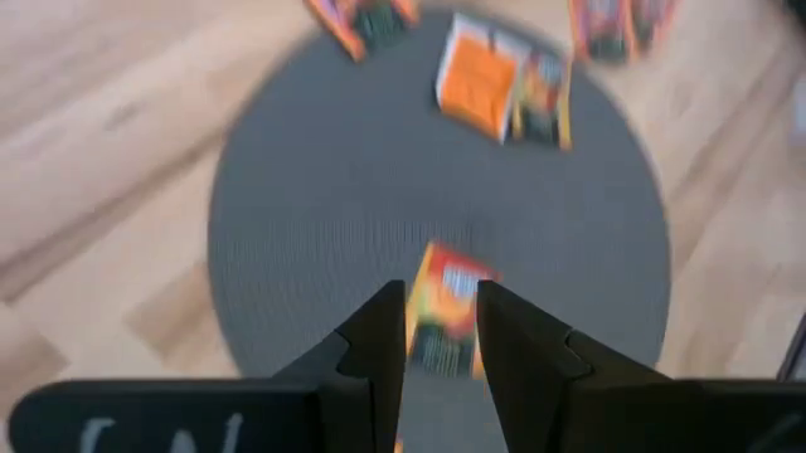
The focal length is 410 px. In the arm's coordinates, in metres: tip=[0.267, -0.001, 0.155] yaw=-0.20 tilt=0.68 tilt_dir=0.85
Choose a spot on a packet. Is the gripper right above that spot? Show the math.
Packet: at (443, 320)
Spot straight below the gripper: (328, 315)
Offset right in the picture ≈ 0.076 m
Offset up in the picture ≈ -0.003 m
Picture right, in the arm's axes = (cos(yaw), sin(yaw)) = (cos(-0.20), sin(-0.20)) = (0.980, -0.199)
Picture up, in the arm's axes = (-sin(yaw), cos(yaw)) = (0.199, 0.980)
Move = offset right × picture right + offset up × picture up = 0.076 × (0.980, -0.199) + (-0.003) × (0.199, 0.980) = (0.074, -0.018) m
Target = tip + move = (0.267, -0.001) + (0.074, -0.018) = (0.341, -0.019) m
Length of the move = √(0.074² + (-0.018)²) = 0.076 m
Lined up (within 0.02 m)? 0.076 ≥ 0.02, so no
